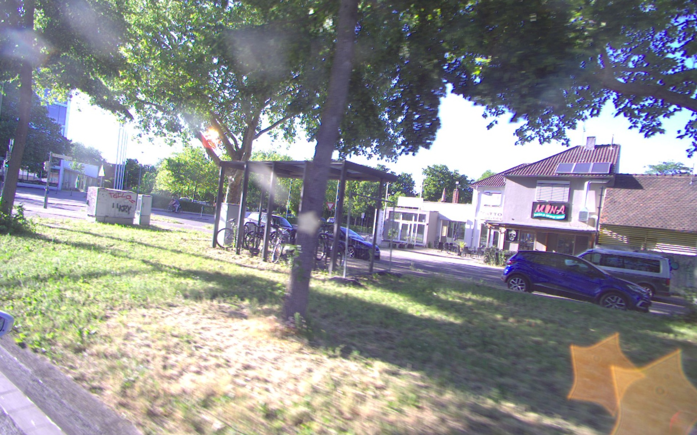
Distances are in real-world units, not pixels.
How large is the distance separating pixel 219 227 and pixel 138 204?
6.02 meters

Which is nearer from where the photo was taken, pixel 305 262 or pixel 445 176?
pixel 305 262

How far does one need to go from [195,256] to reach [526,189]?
82.7 ft

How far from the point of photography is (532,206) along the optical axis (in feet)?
88.1

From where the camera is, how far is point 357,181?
1107 centimetres

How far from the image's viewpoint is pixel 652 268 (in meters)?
16.2

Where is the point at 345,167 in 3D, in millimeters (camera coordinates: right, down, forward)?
(-116, -1332, 8276)

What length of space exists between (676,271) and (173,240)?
23622 millimetres

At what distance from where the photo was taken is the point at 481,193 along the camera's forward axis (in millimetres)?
36359

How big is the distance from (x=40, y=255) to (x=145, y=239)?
4.78m

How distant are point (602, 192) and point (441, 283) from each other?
1688 centimetres

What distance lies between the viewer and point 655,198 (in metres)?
22.1

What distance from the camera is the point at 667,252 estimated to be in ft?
61.4

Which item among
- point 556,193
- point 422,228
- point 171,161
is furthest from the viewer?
point 171,161

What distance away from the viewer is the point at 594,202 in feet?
80.5

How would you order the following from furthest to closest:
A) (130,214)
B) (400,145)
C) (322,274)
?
(130,214) > (322,274) > (400,145)

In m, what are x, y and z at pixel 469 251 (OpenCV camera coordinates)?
(10.22, 1.98, 30.70)

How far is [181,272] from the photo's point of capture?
7.17m

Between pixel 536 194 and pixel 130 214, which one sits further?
pixel 536 194

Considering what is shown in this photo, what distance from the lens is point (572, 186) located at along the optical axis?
2540cm

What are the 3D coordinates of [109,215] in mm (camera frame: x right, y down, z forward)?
(-9835, -483, 14618)

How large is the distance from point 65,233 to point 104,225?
362 cm

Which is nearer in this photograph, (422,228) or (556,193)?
(556,193)
